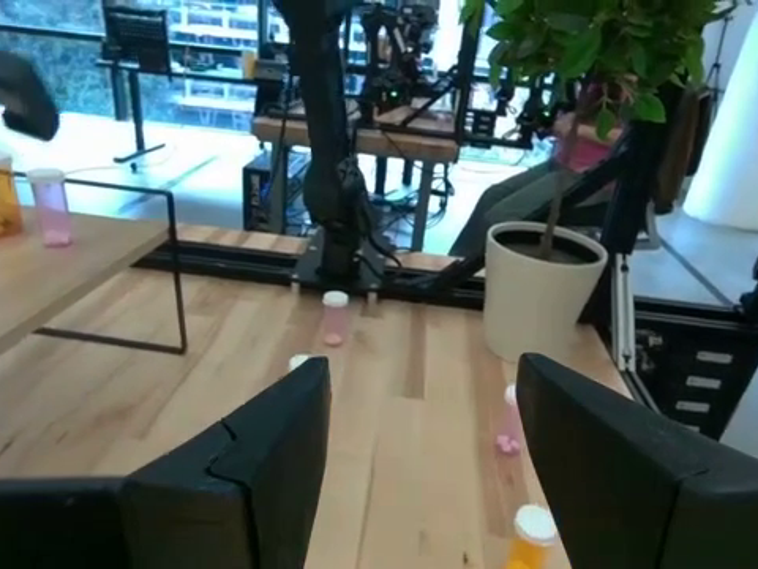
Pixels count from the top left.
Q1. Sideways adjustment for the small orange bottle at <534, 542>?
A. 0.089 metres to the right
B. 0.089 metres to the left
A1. A.

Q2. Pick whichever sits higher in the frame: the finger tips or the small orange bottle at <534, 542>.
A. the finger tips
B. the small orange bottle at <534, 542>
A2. A.

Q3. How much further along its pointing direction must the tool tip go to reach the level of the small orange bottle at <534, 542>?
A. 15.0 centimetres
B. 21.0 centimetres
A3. A.

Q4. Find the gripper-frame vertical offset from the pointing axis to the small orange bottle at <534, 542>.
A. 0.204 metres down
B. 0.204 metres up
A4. A.

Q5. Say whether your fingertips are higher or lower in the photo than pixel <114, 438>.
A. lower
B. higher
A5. B.

